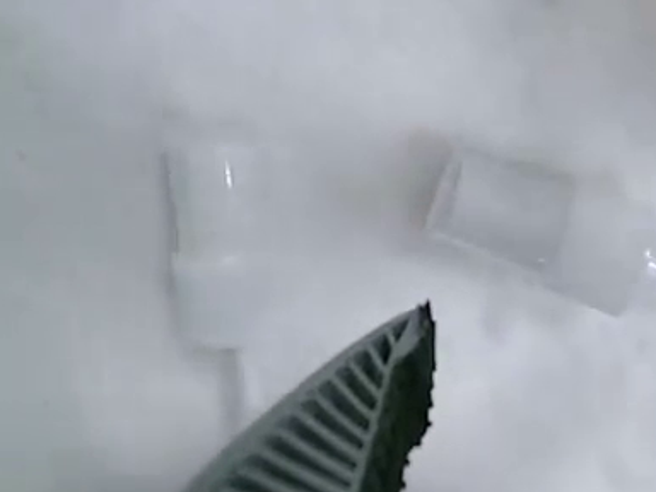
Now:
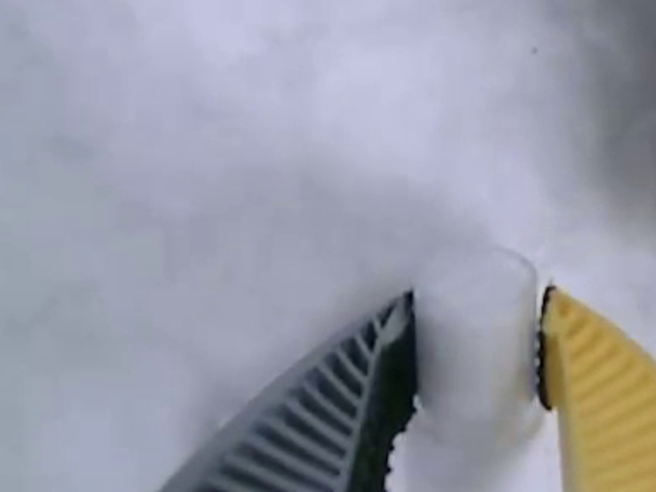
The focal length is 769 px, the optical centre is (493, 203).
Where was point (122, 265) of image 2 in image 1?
[63, 4]
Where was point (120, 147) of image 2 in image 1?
out of view
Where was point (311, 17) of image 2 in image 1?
out of view
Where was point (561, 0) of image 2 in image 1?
out of view
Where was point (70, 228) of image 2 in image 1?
out of view
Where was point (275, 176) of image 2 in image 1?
out of view
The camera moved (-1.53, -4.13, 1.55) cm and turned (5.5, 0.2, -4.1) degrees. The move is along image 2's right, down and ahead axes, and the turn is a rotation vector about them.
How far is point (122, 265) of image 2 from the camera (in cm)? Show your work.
Match in image 1: (63, 4)
Lens distortion: small
Without the rotation = (63, 4) rotated by (-5.5, -0.2, 4.1) degrees = (81, 51)
Shift in y = 51 - 265 = -214 px
Pixels from centre = 51 - 203 = -152 px
Depth = (focal length · move down - pixels from centre · move ahead) / shift = (769 · (-4.13) - (-152) · 1.55) / (-214) = (-3175.97 - (-235.6)) / (-214) = -2940.37 / (-214) = 13.7 cm
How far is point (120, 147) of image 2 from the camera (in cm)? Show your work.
Match in image 1: out of view, so can't triangulate
Estimated depth ≈ 13.6 cm
